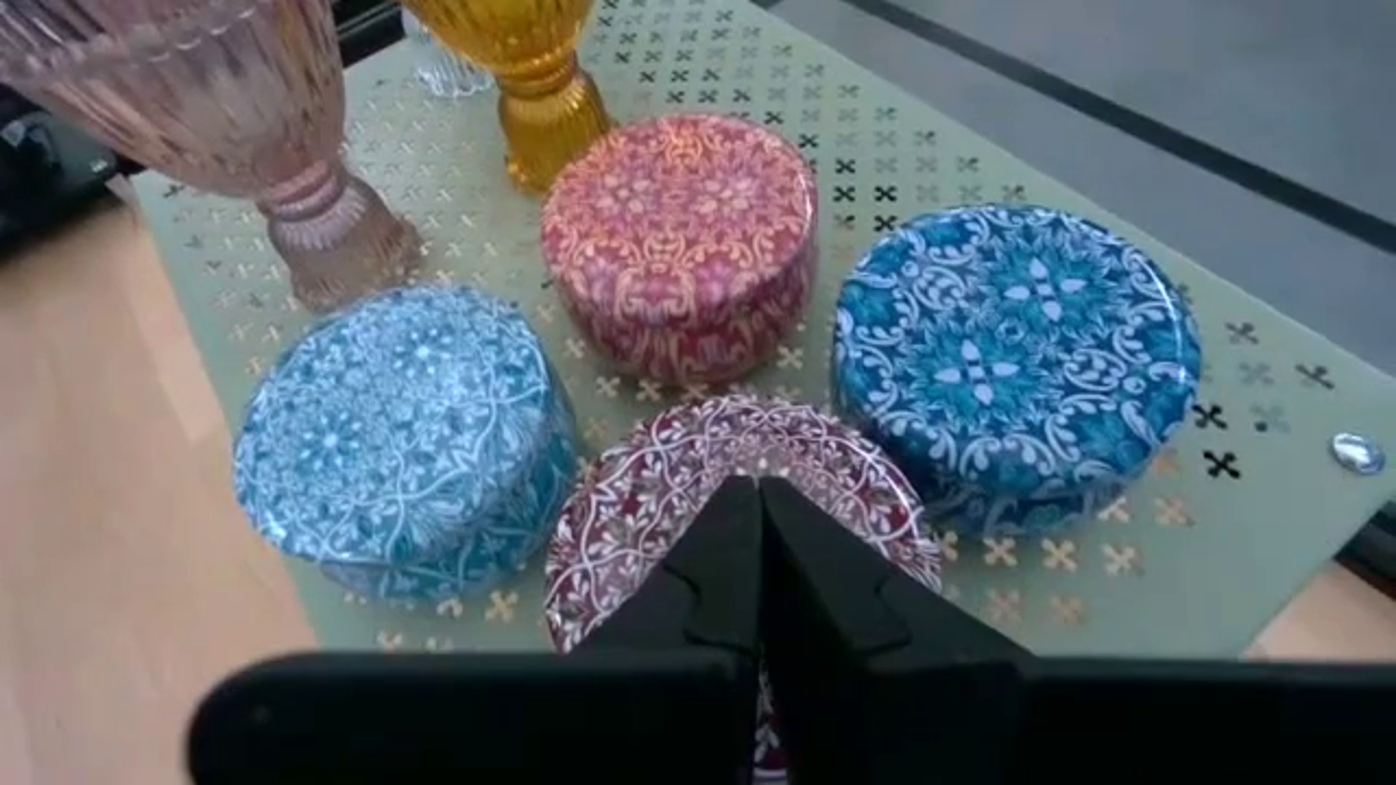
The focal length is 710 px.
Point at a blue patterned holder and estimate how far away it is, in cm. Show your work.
Pixel: (1019, 352)
Endpoints: (903, 227), (1122, 487)
Apparent size = sqrt((1122 - 903)**2 + (487 - 227)**2) = 340 px
Actual size ~ 5.7 cm
Distance from the camera = focal length * actual size / apparent size = 710 * 5.7 / 340 = 11.9 cm
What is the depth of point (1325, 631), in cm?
24.0
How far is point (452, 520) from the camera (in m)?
0.114
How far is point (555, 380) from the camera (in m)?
0.130
